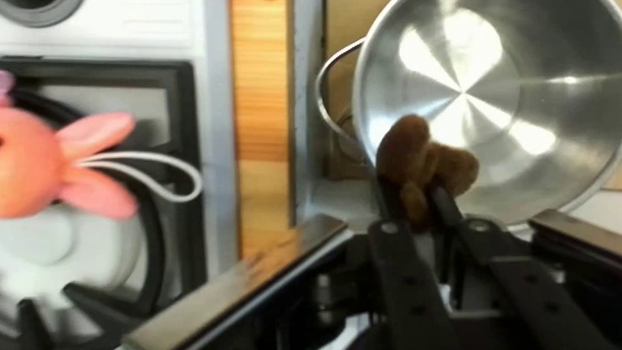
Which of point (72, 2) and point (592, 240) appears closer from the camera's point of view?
point (592, 240)

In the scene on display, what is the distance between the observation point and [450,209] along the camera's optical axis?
0.140 m

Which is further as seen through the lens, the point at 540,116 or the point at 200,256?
the point at 540,116

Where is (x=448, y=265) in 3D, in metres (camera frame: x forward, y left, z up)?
(0.132, -0.039, -0.026)

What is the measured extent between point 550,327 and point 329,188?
0.192 m

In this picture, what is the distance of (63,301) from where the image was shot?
0.204 metres

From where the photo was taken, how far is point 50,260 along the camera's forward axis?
0.651 ft

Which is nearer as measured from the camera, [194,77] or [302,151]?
[194,77]

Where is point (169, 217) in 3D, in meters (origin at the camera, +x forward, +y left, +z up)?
(0.182, 0.054, -0.016)

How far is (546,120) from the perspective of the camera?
22.2cm

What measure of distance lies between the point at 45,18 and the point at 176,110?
2.26 inches

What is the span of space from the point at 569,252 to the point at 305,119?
13.2 centimetres

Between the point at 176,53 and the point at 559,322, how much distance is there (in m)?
0.145

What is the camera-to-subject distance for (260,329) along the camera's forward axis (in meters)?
0.102

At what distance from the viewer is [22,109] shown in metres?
0.172

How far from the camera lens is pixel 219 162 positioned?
0.595 feet

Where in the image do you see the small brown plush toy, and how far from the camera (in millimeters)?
(402,151), 158 millimeters

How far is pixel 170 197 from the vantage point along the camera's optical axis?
164 mm
